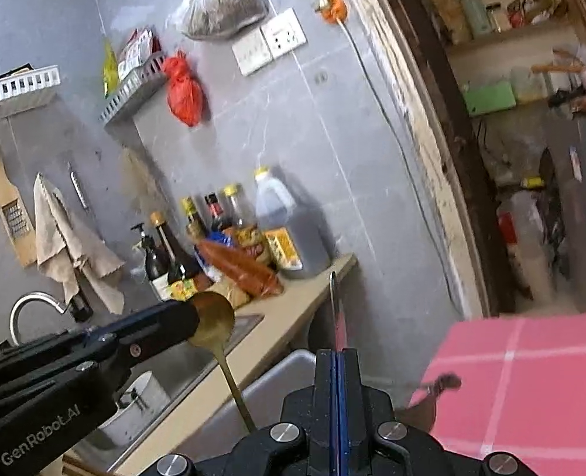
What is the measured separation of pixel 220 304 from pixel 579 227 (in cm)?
128.4

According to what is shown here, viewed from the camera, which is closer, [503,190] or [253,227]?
[253,227]

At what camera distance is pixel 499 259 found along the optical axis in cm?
137.2

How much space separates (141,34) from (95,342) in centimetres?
98.1

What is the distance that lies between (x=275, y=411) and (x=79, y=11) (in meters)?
1.314

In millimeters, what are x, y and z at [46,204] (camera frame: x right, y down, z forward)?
(-612, -95, 740)

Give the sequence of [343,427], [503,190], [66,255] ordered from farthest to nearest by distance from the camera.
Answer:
[503,190]
[66,255]
[343,427]

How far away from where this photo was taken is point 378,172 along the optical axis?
69.4cm

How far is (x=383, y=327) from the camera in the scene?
836mm

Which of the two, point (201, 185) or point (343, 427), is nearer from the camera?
point (343, 427)

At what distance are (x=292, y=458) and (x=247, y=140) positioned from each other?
811 millimetres

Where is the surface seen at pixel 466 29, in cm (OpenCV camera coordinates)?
(84.4, -109.2, 145.9)

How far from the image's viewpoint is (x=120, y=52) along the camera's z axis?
863 mm

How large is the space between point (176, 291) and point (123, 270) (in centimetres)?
18.8

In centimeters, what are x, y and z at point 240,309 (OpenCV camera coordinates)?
(-11.4, 15.2, 76.0)

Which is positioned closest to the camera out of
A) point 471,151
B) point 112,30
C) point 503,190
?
point 112,30

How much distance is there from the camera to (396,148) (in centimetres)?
65.6

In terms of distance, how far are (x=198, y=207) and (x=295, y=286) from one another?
1.345 ft

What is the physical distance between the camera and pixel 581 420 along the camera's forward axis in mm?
187

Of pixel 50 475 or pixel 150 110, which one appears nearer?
pixel 50 475

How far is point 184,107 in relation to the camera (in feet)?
2.575

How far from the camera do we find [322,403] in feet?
0.286

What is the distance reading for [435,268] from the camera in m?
0.707
